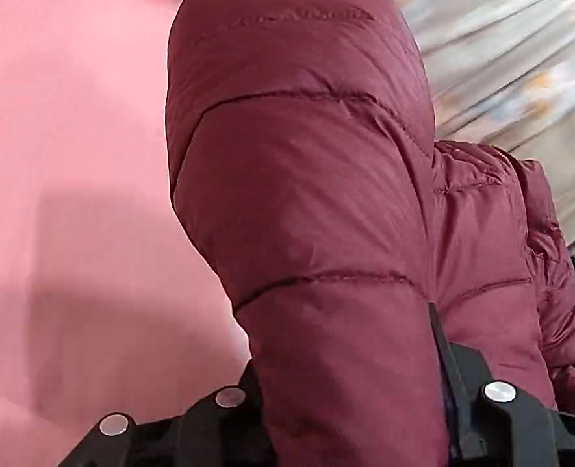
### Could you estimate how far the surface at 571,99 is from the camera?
791 mm.

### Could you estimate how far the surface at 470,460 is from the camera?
63 mm.

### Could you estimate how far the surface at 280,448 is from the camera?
72 mm.

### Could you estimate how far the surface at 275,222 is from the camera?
87 mm.

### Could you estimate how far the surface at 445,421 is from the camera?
73 mm.

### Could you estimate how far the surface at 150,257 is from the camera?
377 mm.

